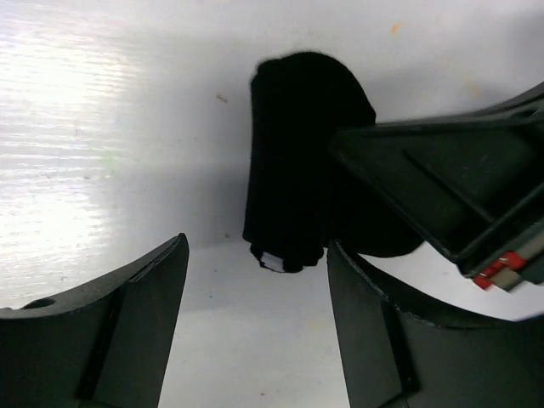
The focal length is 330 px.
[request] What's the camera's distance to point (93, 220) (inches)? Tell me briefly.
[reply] Around 6.7 in.
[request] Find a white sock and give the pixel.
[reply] This image doesn't seem to have a white sock in it.
